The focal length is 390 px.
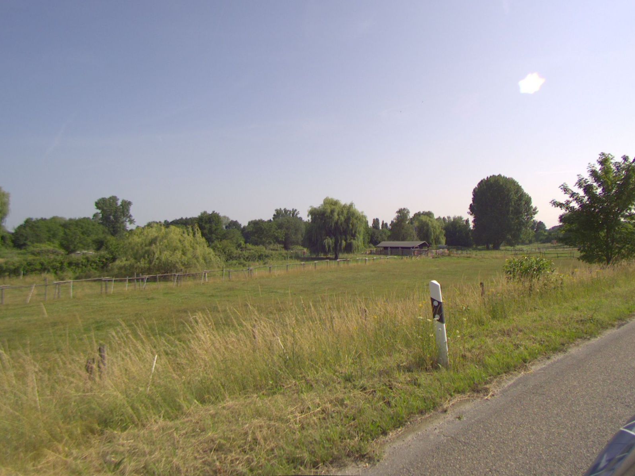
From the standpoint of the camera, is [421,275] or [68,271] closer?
[421,275]

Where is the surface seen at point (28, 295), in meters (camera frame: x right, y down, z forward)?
(-21.88, 4.21, 29.77)

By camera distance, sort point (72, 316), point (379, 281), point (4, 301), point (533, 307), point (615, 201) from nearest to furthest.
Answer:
point (533, 307), point (72, 316), point (615, 201), point (4, 301), point (379, 281)

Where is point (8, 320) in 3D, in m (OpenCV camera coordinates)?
(-15.19, 3.91, 19.30)

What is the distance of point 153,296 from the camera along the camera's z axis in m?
27.1

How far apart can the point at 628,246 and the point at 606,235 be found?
44.8 inches

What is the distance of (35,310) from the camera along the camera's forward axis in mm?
22083

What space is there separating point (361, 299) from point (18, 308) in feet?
67.9

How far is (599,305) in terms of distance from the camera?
28.5 feet

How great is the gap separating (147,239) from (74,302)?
754 inches

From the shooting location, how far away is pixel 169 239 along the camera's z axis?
4414 centimetres

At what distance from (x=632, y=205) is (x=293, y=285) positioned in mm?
23275

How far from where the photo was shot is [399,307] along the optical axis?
1839cm

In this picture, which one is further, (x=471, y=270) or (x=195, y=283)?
(x=471, y=270)

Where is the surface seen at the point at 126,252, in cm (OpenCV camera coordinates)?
(-2258, 160, 4634)

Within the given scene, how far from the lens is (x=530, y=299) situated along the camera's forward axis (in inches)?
379

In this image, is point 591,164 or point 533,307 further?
point 591,164

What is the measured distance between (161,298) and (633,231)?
94.9 ft

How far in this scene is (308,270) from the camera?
5184 centimetres

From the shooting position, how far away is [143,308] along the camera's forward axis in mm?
21533

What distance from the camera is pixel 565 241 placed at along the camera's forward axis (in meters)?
22.7

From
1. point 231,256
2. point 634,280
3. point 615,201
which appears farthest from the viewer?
point 231,256

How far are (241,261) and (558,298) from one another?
191ft
